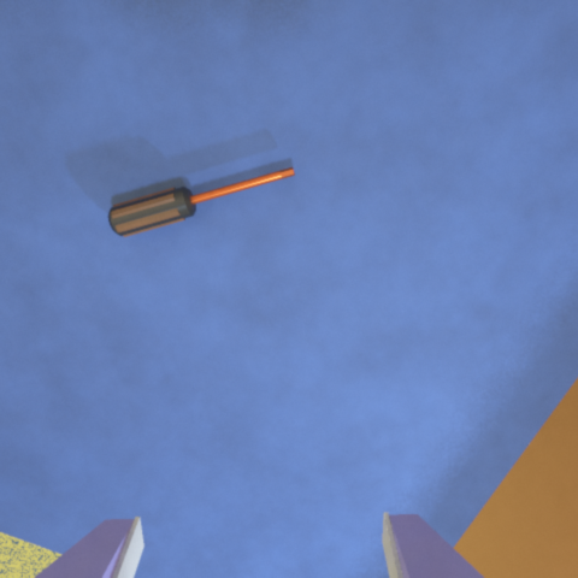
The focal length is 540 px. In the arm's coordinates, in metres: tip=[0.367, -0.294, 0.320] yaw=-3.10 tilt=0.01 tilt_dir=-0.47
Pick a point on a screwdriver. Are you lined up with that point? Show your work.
Screwdriver: at (175, 205)
Where the gripper would land: (288, 226)
Gap right in the picture ≈ -0.083 m
Gap up in the picture ≈ 0.023 m
Picture right, in the arm's axes = (cos(yaw), sin(yaw)) = (cos(-3.10), sin(-3.10)) = (-0.999, -0.042)
Picture up, in the arm's axes = (-sin(yaw), cos(yaw)) = (0.042, -0.999)
Move = gap right × picture right + gap up × picture up = -0.083 × (-0.999, -0.042) + 0.023 × (0.042, -0.999) = (0.084, -0.019) m
Goal = tip + move = (0.367, -0.294) + (0.084, -0.019) = (0.451, -0.313) m
Length of the move = √(0.084² + (-0.019)²) = 0.086 m
Lined up (within 0.02 m)? 0.086 ≥ 0.02, so no
